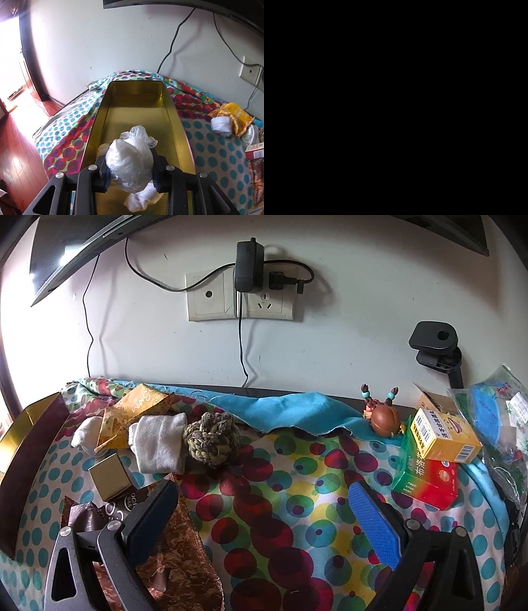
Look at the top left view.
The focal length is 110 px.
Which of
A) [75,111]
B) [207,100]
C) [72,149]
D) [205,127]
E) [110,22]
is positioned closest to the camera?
[72,149]

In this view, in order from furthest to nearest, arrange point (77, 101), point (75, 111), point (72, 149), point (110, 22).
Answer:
point (77, 101) → point (75, 111) → point (110, 22) → point (72, 149)

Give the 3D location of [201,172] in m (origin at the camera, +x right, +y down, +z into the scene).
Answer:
(0.051, 0.046, 0.060)

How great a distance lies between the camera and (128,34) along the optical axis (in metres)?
0.410

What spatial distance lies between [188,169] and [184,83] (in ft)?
1.043

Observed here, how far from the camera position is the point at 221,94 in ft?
1.124

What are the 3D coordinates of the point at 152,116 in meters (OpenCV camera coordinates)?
(0.050, 0.023, 0.277)

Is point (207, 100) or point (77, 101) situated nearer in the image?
point (207, 100)

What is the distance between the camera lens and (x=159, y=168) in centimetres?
7.3

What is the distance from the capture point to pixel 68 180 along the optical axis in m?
0.060

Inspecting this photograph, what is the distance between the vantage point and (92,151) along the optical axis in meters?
0.167

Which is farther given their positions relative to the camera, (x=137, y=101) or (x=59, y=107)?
(x=59, y=107)

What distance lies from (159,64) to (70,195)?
47.0 centimetres

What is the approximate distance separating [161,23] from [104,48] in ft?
1.017

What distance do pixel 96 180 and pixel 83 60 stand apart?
73.3cm

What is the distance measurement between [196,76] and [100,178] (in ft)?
1.445

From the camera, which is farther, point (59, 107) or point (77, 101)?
point (59, 107)

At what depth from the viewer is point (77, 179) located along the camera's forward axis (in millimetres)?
63

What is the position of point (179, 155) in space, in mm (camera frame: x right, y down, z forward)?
(89, 88, 184)

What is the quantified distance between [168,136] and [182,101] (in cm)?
14.9

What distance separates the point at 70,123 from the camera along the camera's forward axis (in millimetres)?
472

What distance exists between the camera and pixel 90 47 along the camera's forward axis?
546mm

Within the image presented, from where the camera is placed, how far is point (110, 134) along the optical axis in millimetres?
233
